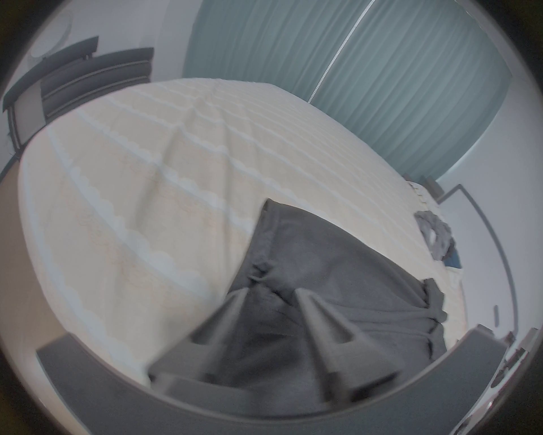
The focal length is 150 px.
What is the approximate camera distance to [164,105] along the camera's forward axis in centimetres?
21.6

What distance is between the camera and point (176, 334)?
75 mm

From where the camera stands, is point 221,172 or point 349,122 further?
point 349,122

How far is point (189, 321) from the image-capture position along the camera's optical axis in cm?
8.4

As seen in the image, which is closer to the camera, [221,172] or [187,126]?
[221,172]

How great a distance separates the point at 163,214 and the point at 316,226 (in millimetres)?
163

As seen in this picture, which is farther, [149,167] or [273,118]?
[273,118]

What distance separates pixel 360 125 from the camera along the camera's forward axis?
1121mm

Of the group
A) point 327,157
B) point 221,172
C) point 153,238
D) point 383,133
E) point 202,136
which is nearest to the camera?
point 153,238

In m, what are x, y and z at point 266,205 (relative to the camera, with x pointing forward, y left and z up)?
(0.168, 0.004, 0.014)

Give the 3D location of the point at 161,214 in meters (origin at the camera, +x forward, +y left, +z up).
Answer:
(0.115, 0.099, 0.003)

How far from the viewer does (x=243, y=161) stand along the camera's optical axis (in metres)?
0.20

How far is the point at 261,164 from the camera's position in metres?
0.21

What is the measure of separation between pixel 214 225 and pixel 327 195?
0.19m

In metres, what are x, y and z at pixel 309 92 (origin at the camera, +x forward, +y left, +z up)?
(1.091, -0.366, 1.172)

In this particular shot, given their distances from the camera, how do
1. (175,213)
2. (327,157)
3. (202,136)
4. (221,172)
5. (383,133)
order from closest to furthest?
(175,213) < (221,172) < (202,136) < (327,157) < (383,133)

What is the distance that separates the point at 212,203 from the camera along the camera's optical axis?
0.14 metres

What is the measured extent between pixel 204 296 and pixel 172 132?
22.4 centimetres

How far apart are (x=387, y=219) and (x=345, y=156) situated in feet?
0.79

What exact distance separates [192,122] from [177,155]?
10.4 cm

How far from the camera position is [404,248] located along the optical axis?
0.28m

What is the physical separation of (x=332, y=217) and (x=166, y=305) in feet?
0.74

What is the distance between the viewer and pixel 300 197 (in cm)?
20.8
